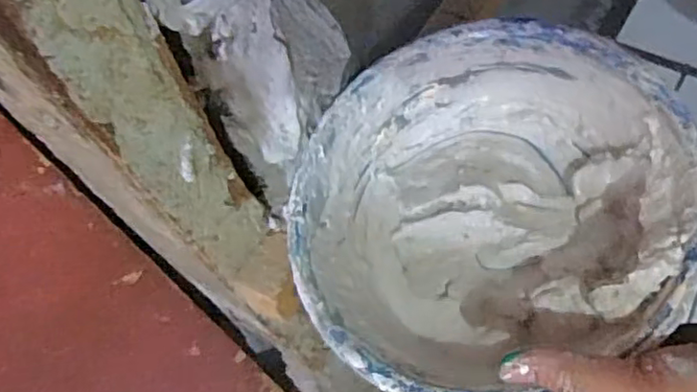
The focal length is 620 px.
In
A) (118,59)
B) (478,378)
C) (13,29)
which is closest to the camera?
(13,29)

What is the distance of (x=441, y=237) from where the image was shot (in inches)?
13.76

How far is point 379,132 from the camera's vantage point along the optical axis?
36.1 centimetres

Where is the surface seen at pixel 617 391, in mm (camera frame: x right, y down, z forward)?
(101, 73, 224)

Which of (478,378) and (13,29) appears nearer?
(13,29)

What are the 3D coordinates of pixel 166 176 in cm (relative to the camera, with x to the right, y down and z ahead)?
(-7.5, -0.8, 26.3)

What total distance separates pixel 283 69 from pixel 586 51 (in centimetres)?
15.3

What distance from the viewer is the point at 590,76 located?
30.9cm

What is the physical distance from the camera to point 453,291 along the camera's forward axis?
0.330 m

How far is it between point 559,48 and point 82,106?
0.228 meters

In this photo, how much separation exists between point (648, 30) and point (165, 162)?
939 mm

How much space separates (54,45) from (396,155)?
215mm

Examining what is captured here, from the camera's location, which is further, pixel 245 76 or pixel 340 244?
pixel 340 244

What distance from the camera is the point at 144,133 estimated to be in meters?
0.242

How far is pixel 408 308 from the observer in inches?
13.07

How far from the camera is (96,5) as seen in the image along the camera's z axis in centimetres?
19.9

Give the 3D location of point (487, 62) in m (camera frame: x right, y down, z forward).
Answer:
(0.078, -0.075, 0.342)

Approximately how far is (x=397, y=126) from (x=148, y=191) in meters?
0.158

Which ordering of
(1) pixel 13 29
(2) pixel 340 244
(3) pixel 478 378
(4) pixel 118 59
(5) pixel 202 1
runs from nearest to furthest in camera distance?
(1) pixel 13 29, (4) pixel 118 59, (5) pixel 202 1, (3) pixel 478 378, (2) pixel 340 244

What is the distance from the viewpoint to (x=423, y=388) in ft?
0.889

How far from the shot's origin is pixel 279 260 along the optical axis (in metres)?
0.349

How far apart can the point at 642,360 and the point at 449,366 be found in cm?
9.5

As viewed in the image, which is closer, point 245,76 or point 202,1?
point 202,1
